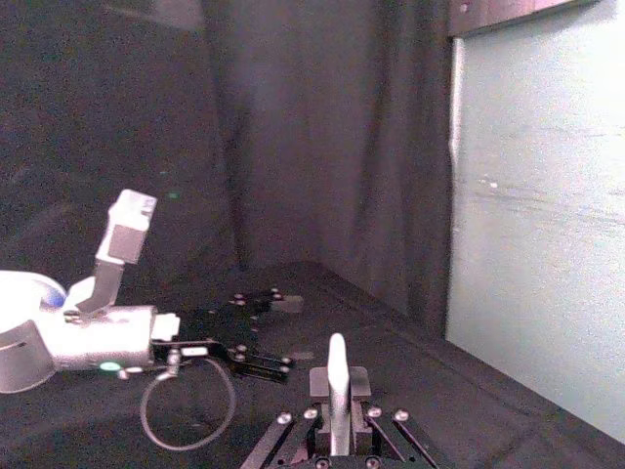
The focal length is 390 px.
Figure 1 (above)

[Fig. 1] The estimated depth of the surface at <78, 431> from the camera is 41.2 cm.
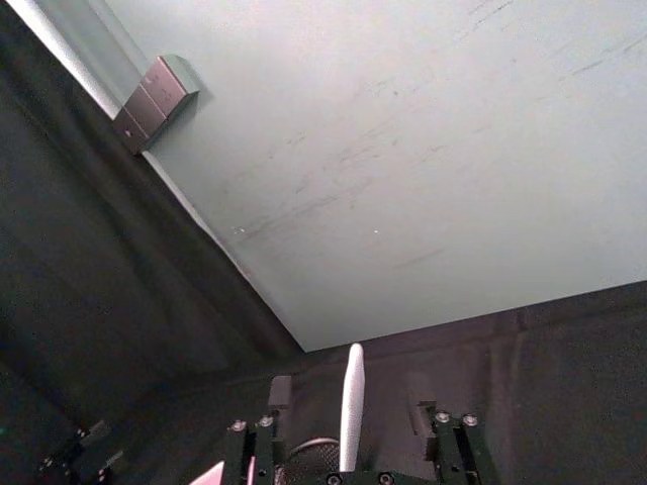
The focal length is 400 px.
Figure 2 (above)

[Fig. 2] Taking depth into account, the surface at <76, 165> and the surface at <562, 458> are 103.4 cm apart.
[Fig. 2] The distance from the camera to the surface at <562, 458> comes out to 27.1 cm.
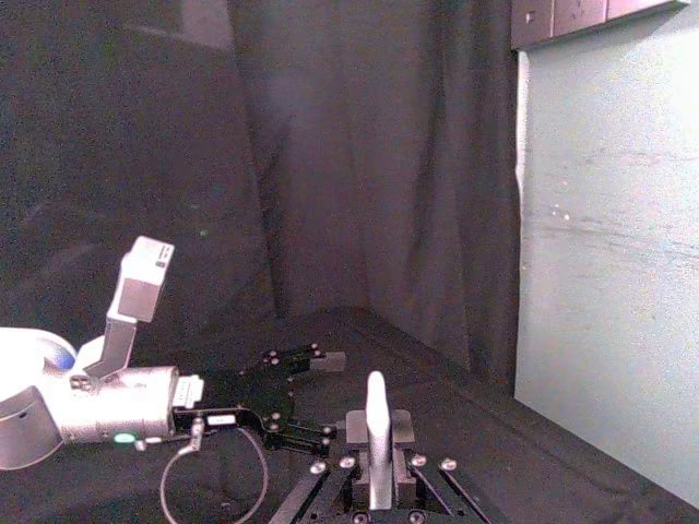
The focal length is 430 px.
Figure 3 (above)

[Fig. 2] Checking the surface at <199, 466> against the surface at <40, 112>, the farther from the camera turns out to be the surface at <40, 112>.
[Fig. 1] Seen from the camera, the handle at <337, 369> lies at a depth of 14.8 cm.
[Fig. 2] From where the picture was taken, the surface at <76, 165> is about 91.7 cm away.
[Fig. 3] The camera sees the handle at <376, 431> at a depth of 14.5 cm.
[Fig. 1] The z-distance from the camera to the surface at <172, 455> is 37.9 cm.
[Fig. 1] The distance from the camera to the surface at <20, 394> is 47.7 cm.
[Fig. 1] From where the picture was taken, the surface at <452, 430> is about 39.9 cm away.
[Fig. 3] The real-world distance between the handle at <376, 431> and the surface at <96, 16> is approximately 74.6 cm.
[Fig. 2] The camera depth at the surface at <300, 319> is 107.4 cm.
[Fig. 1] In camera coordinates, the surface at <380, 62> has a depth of 79.9 cm.
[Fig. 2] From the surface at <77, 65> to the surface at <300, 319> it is 81.8 cm.
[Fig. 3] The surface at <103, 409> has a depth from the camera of 32.6 cm.
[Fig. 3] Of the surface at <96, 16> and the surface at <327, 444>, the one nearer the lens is the surface at <327, 444>.
